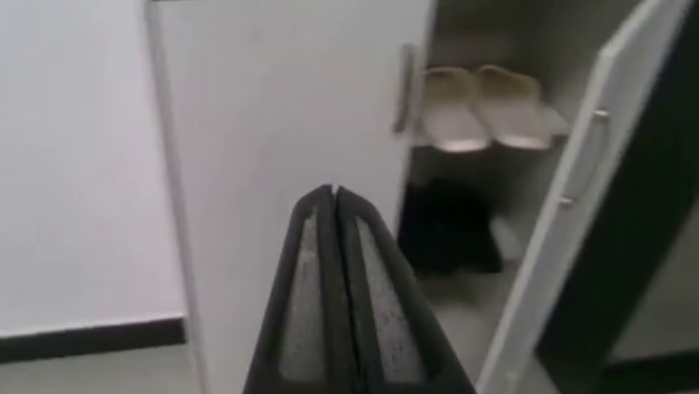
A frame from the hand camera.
Could you estimate how far the spot near (451, 233) is from the camera? (in centimeters) Roughly is fine. Don't use digits.
eighty-one centimetres
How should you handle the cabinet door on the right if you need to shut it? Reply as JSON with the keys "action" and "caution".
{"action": "push the door gently towards the cabinet until it shuts", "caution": "keep the gripper clear of the gap so it doesn't get pinched"}
Going by depth from the camera, is point (600, 347) the nearer one relative to point (466, 133)? (yes/no)
no
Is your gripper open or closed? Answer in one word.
Closed
Can you measure the spot near (451, 233) to point (377, 109)? (in centimeters) Roughly is fine. Don't use digits.
thirty-three centimetres
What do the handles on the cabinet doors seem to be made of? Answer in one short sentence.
They seem to be made of metal.
Which object, the white slippers near (489, 107) or point (305, 65), has more distance to the camera?
the white slippers near (489, 107)
